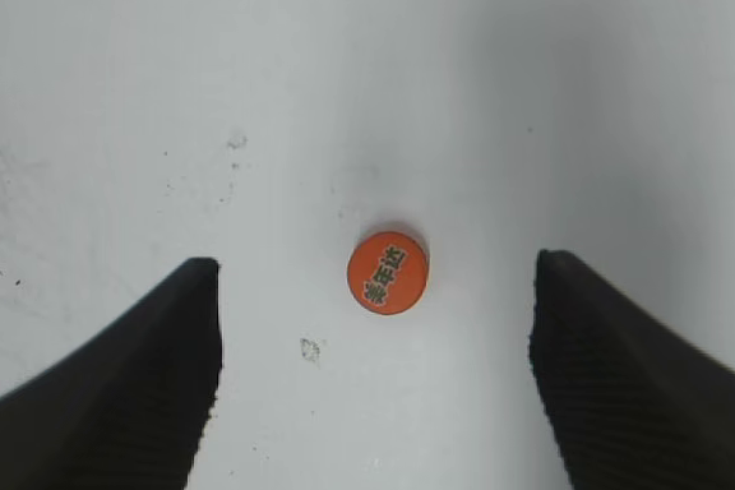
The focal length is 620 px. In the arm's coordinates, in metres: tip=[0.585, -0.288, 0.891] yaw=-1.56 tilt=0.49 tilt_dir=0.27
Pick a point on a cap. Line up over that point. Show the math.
Cap: at (387, 271)
Going straight down, the gripper lands at: (412, 258)
Error right in the image ≈ -0.009 m
Error up in the image ≈ -0.004 m
Image right, in the arm's axes = (cos(yaw), sin(yaw)) = (cos(-1.56), sin(-1.56)) = (0.011, -1.000)
Image up, in the arm's axes = (-sin(yaw), cos(yaw)) = (1.000, 0.011)
Move = error right × image right + error up × image up = -0.009 × (0.011, -1.000) + (-0.004) × (1.000, 0.011) = (-0.004, 0.009) m
Goal = tip + move = (0.585, -0.288) + (-0.004, 0.009) = (0.581, -0.279) m
Distance to move = √((-0.004)² + 0.009²) = 0.010 m
Lined up before moving (within 0.02 m)? 0.010 < 0.02, so yes
